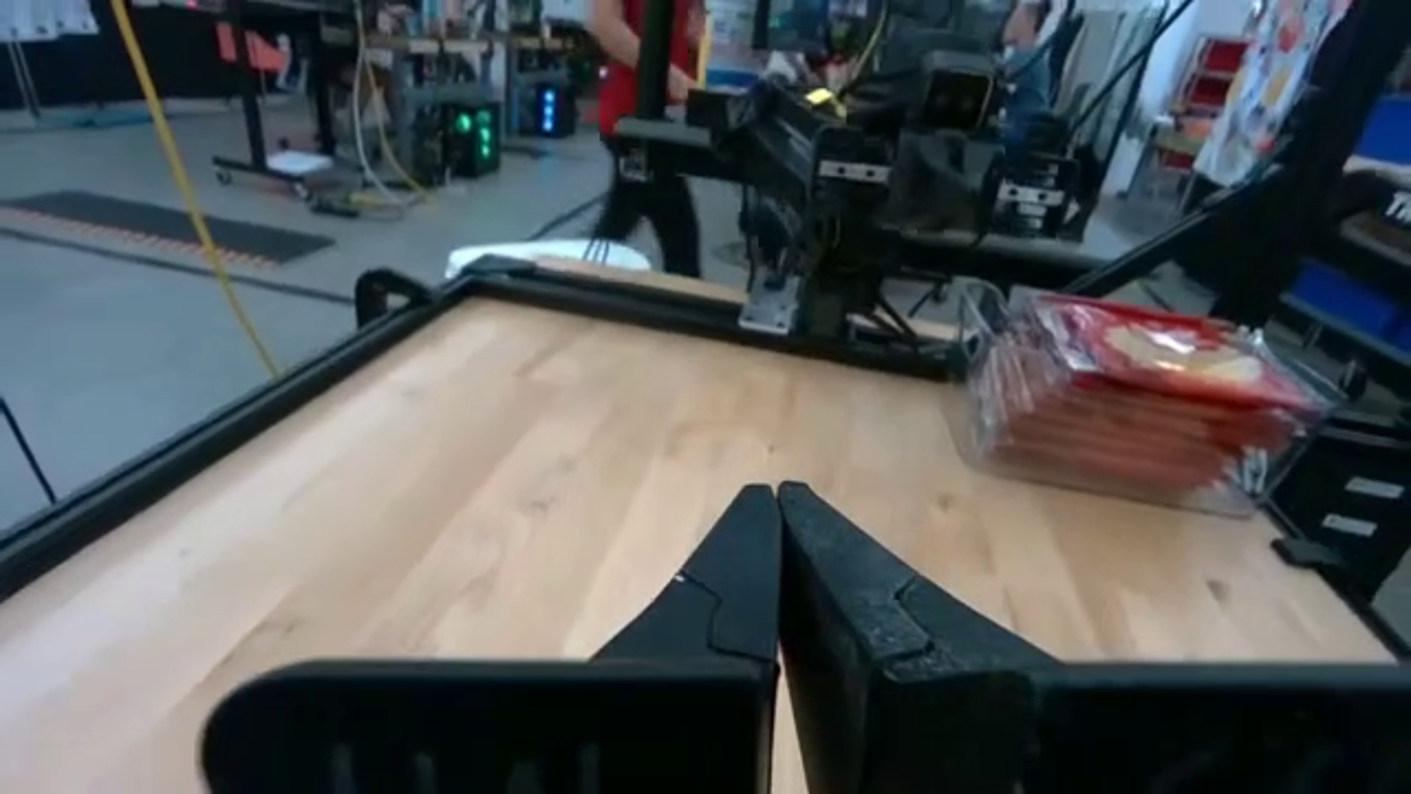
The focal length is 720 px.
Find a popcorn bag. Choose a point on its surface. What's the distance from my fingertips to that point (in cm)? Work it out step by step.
Where the fingertips would meet: pixel (777, 528), depth ≈ 11.0 cm
Popcorn bag: pixel (1138, 404), depth ≈ 49.8 cm
Forward = object depth − fingertip depth = 49.8 − 11.0 = 38.8 cm
Right of the fingertips ≈ 29.0 cm
Down from the fingertips ≈ -1.9 cm
Straight-line distance = √(forward² + right² + down²) = √(38.8² + 29.0² + (-1.9)²) = 48.5 cm
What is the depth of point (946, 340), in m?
0.728
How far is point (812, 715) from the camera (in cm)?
8.5
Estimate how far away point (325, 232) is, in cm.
354.6
